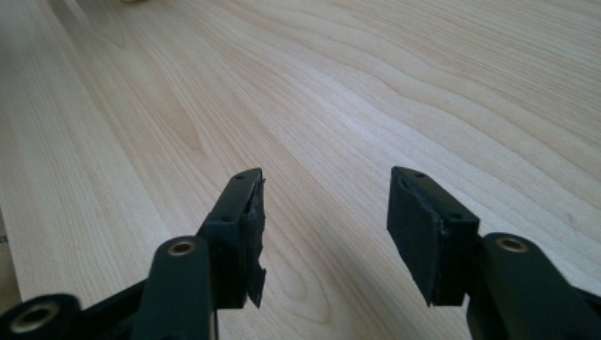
(1) How far away does the surface at x=278, y=70 sit from the point where this was shot? A rough figure will do.
Solution: 20 cm
(2) Tell me how far into the scene the surface at x=20, y=89 sits, measured from the camera. A rough figure will do.
Solution: 26 cm
(3) From where this photo was taken, how far away is the surface at x=213, y=179? A rough figure will do.
Solution: 17 cm
(4) From where this photo was taken, how far away is the surface at x=295, y=29? A rough figure will do.
Solution: 22 cm
(5) Let me know the depth of the surface at x=512, y=114. A rough figure will do.
Solution: 16 cm
(6) What depth would a depth sensor at the camera report for the surface at x=452, y=288? A rough figure will do.
Solution: 7 cm
(7) Camera distance of the surface at x=142, y=269? A rough figure will do.
Solution: 16 cm
